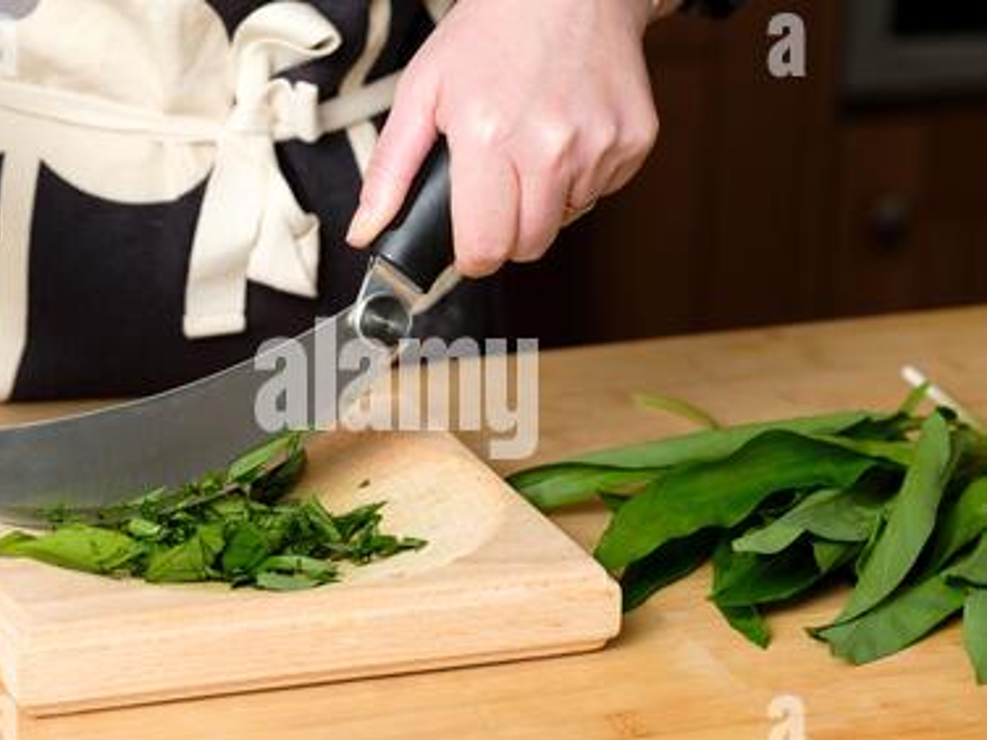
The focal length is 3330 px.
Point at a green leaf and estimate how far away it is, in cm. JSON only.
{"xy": [715, 442], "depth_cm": 131.5}
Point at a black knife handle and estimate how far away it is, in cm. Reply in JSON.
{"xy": [423, 224], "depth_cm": 127.9}
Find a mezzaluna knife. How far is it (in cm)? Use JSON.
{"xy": [190, 408], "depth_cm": 128.0}
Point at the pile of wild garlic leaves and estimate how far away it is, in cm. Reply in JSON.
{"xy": [213, 528], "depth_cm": 123.9}
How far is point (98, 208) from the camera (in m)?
1.480
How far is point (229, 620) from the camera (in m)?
1.183
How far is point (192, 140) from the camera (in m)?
1.475
